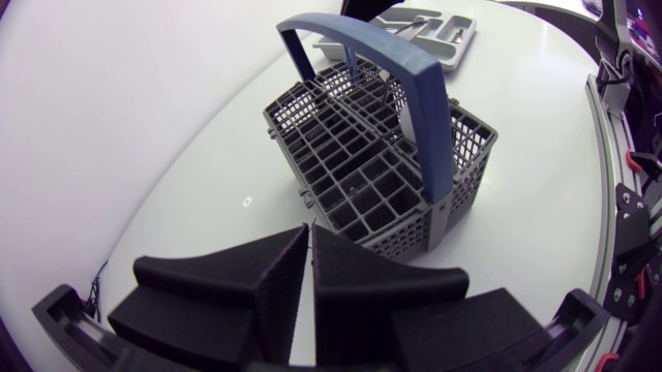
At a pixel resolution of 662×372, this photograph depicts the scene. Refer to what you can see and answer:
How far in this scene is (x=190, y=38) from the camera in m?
0.512

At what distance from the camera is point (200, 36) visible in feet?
1.738

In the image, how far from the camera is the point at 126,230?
494 mm

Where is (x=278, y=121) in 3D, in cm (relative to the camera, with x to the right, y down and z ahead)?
(-4.8, -5.3, 26.0)

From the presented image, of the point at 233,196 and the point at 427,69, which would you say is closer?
the point at 427,69

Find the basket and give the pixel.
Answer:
(454, 207)

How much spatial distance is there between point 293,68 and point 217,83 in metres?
0.234

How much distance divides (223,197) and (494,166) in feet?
1.429

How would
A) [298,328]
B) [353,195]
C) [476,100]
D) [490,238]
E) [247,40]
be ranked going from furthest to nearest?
[247,40] → [476,100] → [298,328] → [490,238] → [353,195]

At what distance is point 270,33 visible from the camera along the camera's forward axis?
69.0cm

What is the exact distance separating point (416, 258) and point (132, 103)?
69.5 cm

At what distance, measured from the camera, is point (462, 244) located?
8.28 inches

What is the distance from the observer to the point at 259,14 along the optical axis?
24.90 inches

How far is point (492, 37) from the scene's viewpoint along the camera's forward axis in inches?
15.73

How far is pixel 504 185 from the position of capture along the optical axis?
223 mm

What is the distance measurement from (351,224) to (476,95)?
0.338 meters

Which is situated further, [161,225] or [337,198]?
[161,225]

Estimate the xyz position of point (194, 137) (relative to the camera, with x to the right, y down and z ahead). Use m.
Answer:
(-0.379, -0.092, 0.628)
